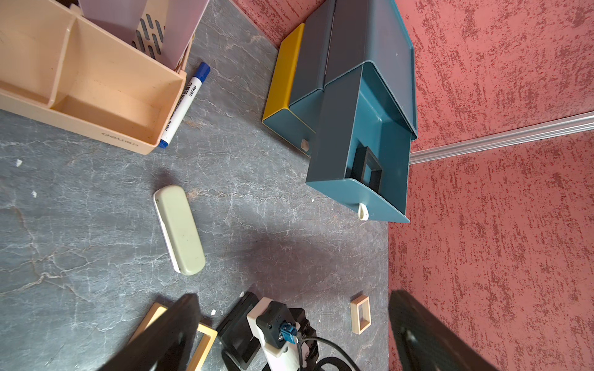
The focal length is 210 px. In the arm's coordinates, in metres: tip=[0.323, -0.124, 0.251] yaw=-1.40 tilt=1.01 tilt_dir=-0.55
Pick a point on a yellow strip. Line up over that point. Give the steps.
Yellow strip: pixel (281, 85)
Where the gripper would land: (153, 258)
Error right in the image ≈ 0.157 m
Error up in the image ≈ 0.281 m
Image right, in the arm's axes = (cos(yaw), sin(yaw)) = (cos(-1.40), sin(-1.40)) = (0.170, -0.985)
Image up, in the arm's axes = (-sin(yaw), cos(yaw)) = (0.985, 0.170)
Move = error right × image right + error up × image up = 0.157 × (0.170, -0.985) + 0.281 × (0.985, 0.170) = (0.303, -0.107) m
Target = tip + move = (0.323, -0.124) + (0.303, -0.107) = (0.626, -0.231) m
Distance to move = √(0.303² + (-0.107)²) = 0.321 m
Lined up before the move (within 0.02 m)? 0.321 ≥ 0.02, so no
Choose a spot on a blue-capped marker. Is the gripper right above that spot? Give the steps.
Blue-capped marker: pixel (196, 80)
Where the gripper would land: (153, 258)
Error right in the image ≈ 0.022 m
Error up in the image ≈ 0.239 m
Image right, in the arm's axes = (cos(yaw), sin(yaw)) = (cos(-1.40), sin(-1.40)) = (0.170, -0.985)
Image up, in the arm's axes = (-sin(yaw), cos(yaw)) = (0.985, 0.170)
Move = error right × image right + error up × image up = 0.022 × (0.170, -0.985) + 0.239 × (0.985, 0.170) = (0.239, 0.019) m
Target = tip + move = (0.323, -0.124) + (0.239, 0.019) = (0.562, -0.105) m
Distance to move = √(0.239² + 0.019²) = 0.240 m
Lined up (within 0.02 m)? 0.240 ≥ 0.02, so no
